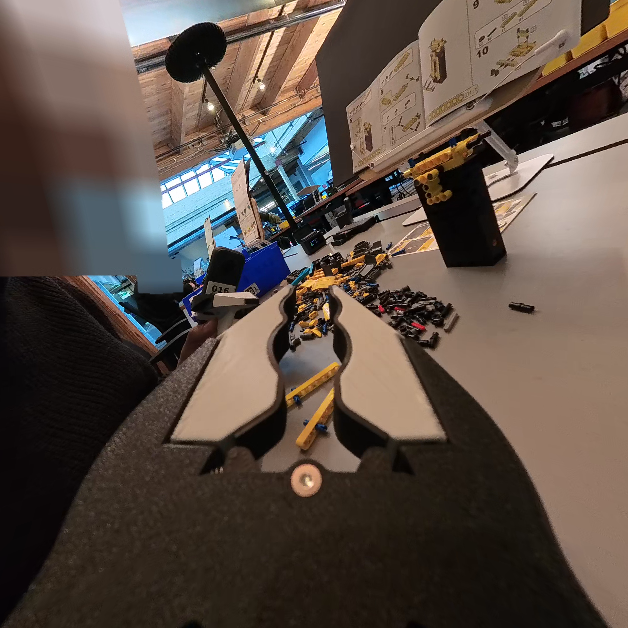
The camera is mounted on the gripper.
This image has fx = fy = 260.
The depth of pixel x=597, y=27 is 106.2cm.
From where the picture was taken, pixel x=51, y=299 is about 25.1cm away.
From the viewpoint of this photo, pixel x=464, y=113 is 36.1cm away.
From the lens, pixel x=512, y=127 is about 158.2cm away.
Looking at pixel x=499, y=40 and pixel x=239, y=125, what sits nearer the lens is pixel x=499, y=40.
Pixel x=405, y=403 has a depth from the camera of 7.2cm.
